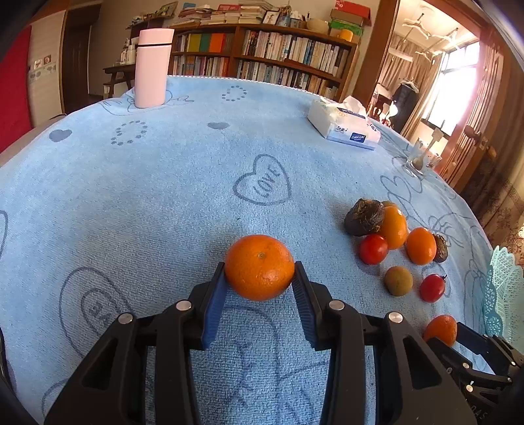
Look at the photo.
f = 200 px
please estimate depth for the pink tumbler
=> 273mm.
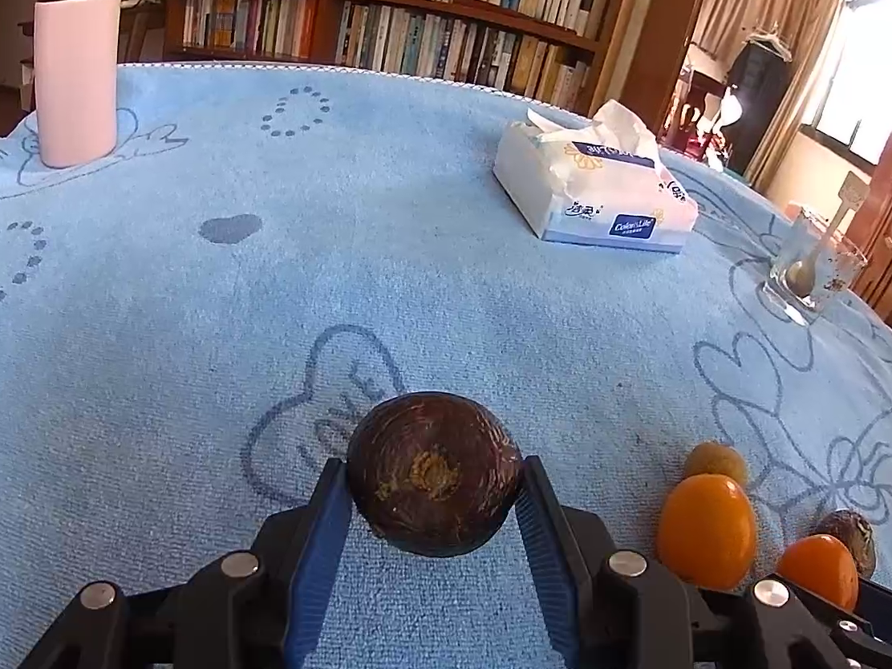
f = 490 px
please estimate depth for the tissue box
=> 270mm.
